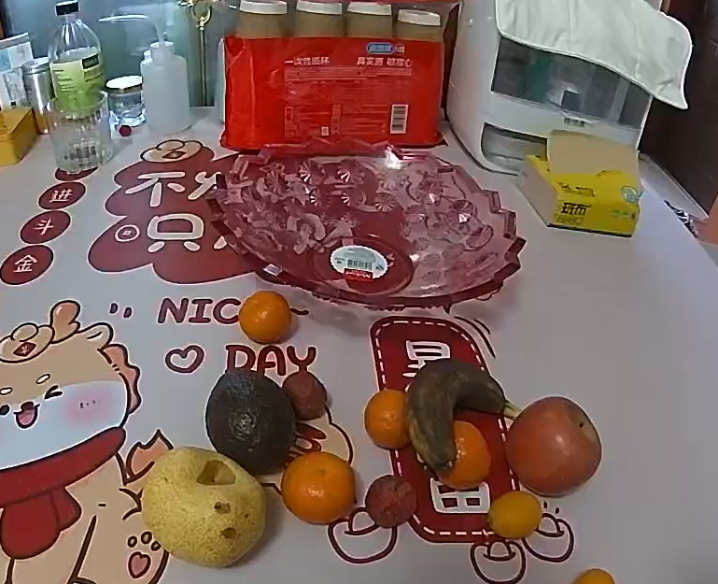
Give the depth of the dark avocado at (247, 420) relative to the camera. 13.1 inches
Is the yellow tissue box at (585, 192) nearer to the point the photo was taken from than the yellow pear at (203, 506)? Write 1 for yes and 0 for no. 0
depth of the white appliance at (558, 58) 25.9 inches
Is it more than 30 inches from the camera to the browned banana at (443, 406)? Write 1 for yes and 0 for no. 0
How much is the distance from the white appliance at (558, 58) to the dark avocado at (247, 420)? 23.5 inches
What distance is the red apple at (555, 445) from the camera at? 14.0 inches
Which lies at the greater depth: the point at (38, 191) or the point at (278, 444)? the point at (38, 191)
